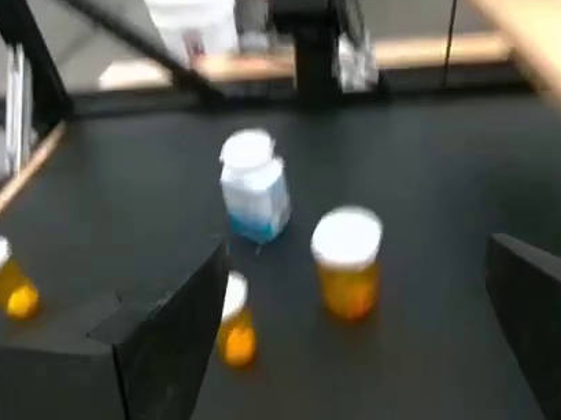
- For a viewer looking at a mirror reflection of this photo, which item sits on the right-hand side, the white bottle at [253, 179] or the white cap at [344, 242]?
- the white bottle
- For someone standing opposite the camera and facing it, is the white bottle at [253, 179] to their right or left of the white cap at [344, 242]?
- right
